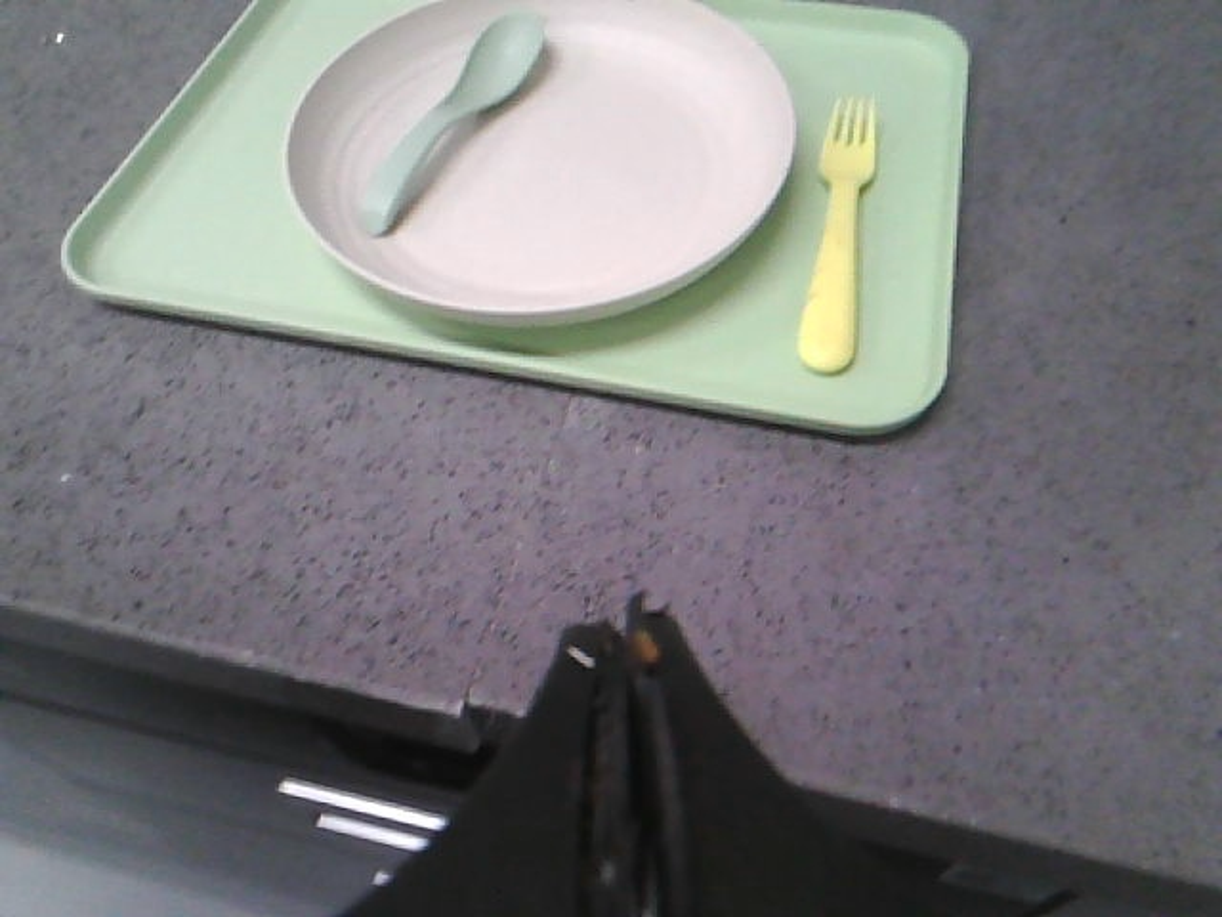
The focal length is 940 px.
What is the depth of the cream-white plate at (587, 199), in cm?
40.4
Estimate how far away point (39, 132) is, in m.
0.478
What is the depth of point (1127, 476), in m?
0.341
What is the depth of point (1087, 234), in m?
0.412
